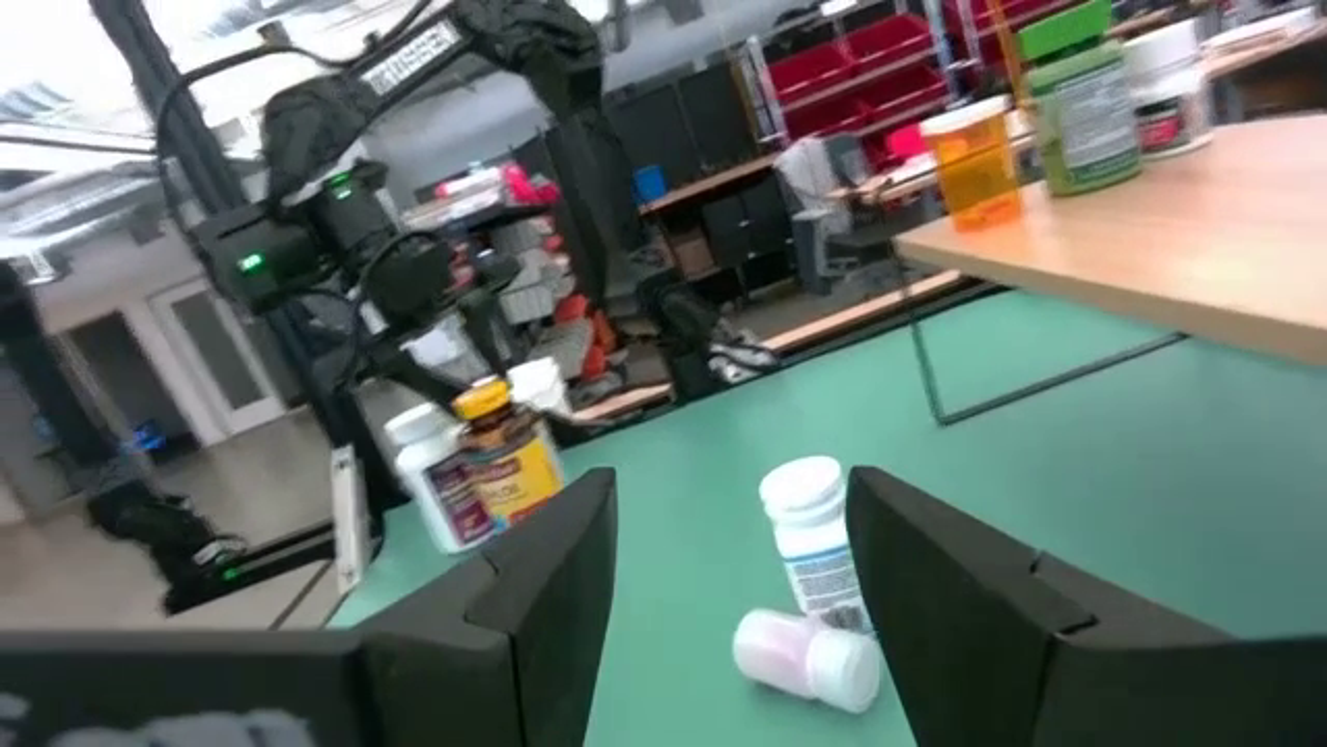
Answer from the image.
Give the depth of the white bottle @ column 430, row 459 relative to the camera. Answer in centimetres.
56
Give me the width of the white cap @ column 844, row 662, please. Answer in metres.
0.03
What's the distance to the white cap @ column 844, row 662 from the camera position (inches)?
11
